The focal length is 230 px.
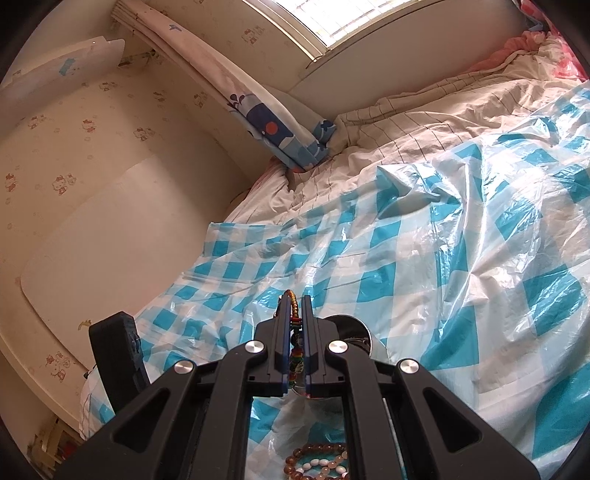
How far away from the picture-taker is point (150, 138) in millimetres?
928

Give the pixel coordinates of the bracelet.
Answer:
(293, 307)

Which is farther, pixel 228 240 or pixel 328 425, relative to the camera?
pixel 228 240

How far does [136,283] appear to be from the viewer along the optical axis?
739mm

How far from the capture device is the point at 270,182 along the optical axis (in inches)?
35.27

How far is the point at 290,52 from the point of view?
2.550 ft

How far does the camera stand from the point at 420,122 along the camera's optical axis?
538 millimetres

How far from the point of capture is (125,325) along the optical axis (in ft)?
0.357

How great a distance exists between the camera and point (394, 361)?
7.53 inches

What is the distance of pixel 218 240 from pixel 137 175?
0.593 metres

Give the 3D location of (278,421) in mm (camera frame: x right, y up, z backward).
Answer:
(-21, -203, -209)

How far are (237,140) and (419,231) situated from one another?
1.187 metres

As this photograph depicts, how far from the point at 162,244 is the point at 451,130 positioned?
3.631ft

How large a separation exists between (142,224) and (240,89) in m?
0.726

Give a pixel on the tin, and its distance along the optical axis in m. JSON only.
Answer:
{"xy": [350, 328], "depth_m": 0.225}

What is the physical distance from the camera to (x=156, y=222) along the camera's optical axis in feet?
2.864

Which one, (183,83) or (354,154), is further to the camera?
(183,83)

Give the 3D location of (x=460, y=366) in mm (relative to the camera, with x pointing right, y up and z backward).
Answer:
(135, -98, -131)

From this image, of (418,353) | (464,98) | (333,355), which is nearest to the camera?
(333,355)
